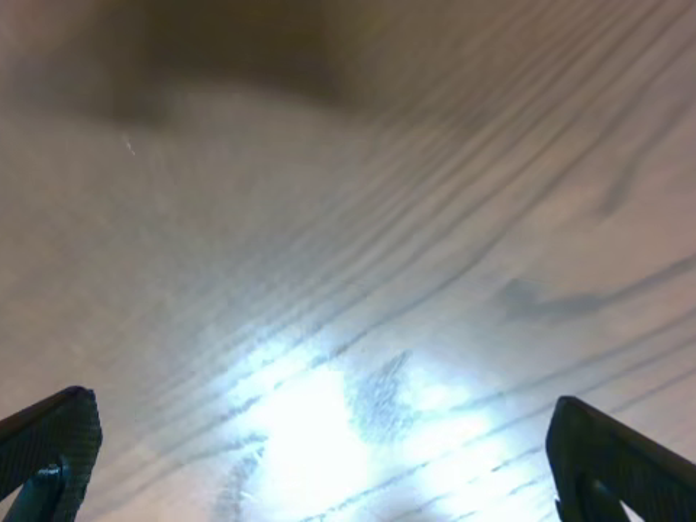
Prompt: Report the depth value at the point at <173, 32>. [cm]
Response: Approximately 16.6 centimeters

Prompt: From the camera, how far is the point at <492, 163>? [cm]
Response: Approximately 18.9 centimeters

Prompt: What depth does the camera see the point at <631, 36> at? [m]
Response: Approximately 0.182 meters

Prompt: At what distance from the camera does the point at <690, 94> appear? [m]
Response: Approximately 0.189 meters

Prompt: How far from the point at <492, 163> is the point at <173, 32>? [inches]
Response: Approximately 5.1 inches

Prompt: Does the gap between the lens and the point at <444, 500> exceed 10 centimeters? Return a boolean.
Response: True

